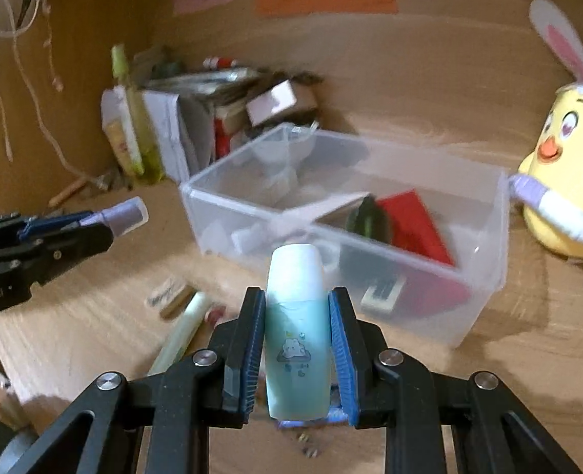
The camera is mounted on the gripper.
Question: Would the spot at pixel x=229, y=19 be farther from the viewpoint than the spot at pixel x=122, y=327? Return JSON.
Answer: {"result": true}

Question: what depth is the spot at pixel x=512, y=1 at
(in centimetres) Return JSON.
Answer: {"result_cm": 21.7}

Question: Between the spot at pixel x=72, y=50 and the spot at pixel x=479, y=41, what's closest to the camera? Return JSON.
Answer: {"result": "spot at pixel x=479, y=41"}

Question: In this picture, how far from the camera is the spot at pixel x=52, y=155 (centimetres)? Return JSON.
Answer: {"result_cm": 40.6}

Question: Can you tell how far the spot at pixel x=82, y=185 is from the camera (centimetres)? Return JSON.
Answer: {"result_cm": 47.4}

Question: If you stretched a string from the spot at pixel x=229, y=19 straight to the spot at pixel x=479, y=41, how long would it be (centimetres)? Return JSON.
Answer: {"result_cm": 36.8}

